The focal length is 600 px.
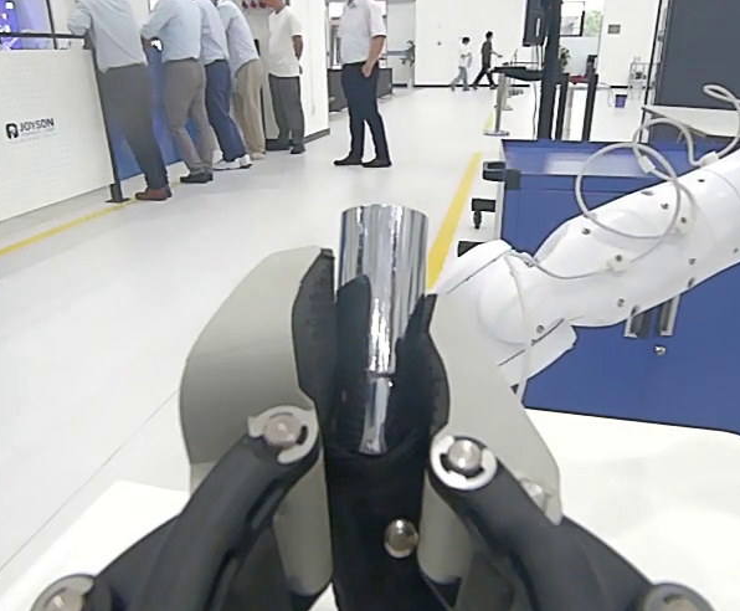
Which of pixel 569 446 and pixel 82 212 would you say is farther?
pixel 82 212

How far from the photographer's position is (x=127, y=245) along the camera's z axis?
3371mm

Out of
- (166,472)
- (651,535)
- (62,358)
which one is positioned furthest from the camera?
(62,358)

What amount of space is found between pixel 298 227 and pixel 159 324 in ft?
4.567

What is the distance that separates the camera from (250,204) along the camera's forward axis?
13.761 feet

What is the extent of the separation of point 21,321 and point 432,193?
9.364 ft

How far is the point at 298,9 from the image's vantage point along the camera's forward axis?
5.253 meters

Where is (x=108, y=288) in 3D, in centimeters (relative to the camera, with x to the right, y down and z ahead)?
(-122.4, -7.8, 277.0)

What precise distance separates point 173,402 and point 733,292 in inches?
61.39

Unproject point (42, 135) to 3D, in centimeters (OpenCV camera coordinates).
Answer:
(-198.5, -102.8, 355.8)

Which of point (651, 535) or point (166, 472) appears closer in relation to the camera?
point (651, 535)

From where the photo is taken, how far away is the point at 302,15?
529.4 centimetres

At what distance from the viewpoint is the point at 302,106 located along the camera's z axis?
18.802ft

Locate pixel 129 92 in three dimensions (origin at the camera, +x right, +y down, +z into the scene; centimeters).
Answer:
(-163.2, -144.5, 400.0)

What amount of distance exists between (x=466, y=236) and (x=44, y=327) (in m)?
2.179

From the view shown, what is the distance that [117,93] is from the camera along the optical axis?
3.982 m

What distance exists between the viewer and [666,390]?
49.60 inches

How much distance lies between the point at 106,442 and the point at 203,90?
3764 millimetres

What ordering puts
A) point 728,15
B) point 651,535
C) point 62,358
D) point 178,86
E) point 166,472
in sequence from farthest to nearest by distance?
point 178,86 > point 728,15 > point 62,358 > point 166,472 > point 651,535

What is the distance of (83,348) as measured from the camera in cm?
221.4

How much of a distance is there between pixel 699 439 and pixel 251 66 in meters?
5.184

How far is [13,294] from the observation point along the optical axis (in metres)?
2.728

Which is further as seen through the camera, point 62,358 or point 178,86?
point 178,86
